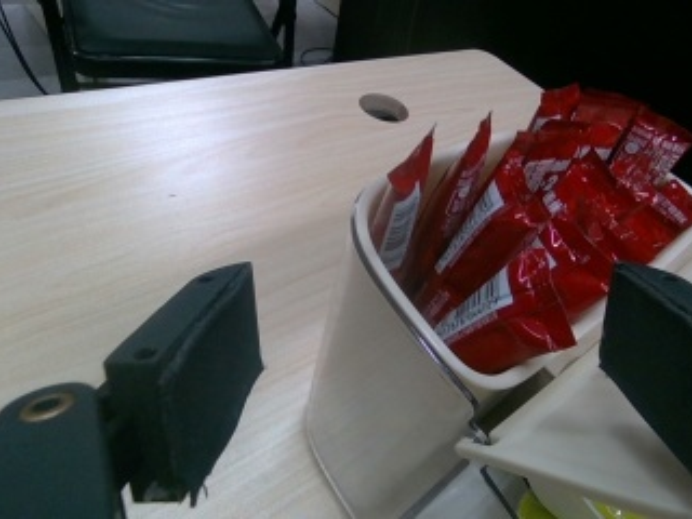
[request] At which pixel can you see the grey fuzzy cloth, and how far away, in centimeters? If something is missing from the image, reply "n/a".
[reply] n/a
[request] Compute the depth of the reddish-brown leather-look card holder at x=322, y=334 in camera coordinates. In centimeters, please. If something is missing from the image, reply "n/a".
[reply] n/a
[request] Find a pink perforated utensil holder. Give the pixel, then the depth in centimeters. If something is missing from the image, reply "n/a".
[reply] n/a
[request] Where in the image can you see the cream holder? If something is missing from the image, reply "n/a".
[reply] x=381, y=390
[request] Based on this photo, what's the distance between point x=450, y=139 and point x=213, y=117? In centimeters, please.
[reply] 21 centimeters
